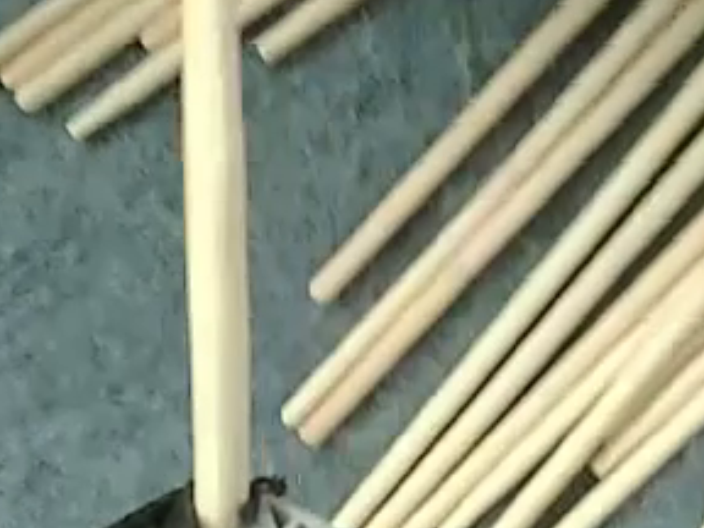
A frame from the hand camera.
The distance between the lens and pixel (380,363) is 24.7 cm.
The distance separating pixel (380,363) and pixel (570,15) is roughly 8.3 cm.
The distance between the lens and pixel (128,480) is 25.8 cm.
